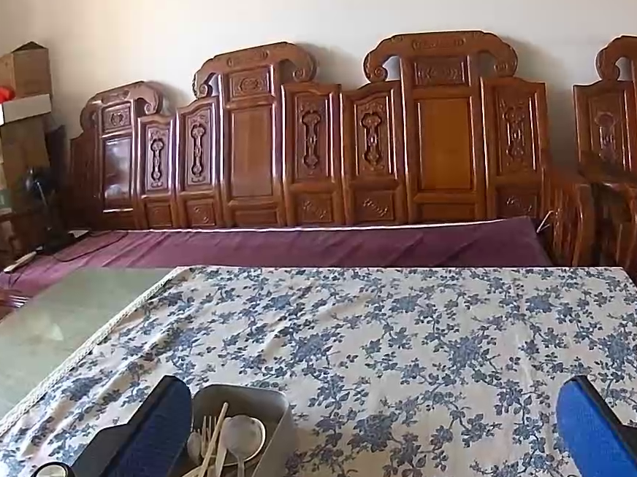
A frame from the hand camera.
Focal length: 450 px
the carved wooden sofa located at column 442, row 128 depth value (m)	1.45
